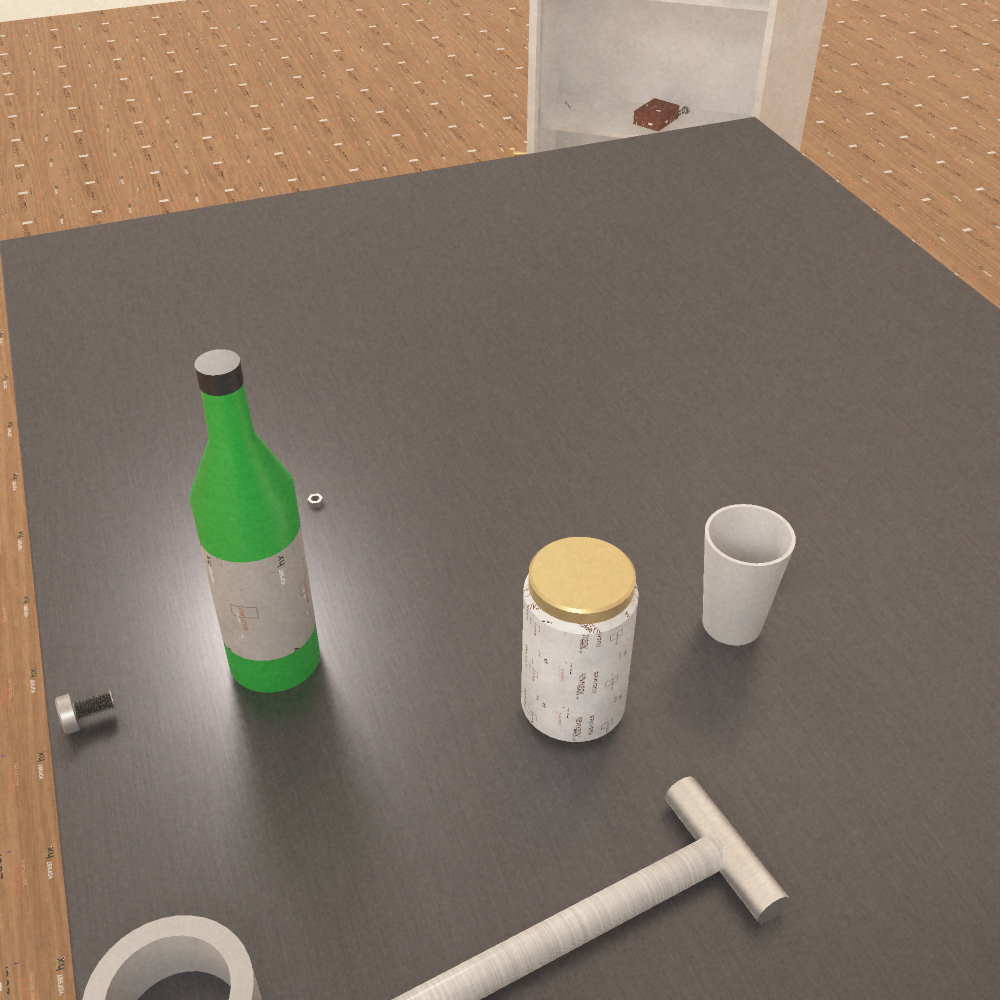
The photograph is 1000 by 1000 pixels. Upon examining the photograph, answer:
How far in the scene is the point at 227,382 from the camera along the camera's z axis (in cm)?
76.8

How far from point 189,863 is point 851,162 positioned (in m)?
3.431

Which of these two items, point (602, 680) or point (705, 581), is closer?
point (602, 680)

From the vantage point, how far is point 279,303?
1382mm

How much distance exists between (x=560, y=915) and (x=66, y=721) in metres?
0.409

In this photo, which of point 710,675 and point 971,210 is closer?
point 710,675

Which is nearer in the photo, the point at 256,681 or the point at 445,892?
the point at 445,892

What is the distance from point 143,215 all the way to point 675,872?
3073 millimetres

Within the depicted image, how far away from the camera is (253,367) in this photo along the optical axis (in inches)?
50.57

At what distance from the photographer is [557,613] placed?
816mm

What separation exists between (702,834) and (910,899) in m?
0.150

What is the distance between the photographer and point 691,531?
1089mm

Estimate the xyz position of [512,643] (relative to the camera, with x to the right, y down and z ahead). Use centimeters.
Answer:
(1.1, 12.2, 98.5)

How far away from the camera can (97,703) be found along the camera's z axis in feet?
2.993

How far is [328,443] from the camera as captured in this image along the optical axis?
1.185 meters

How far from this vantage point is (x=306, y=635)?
3.051ft

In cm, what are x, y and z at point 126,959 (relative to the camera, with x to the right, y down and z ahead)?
(-23.5, 28.9, 72.7)
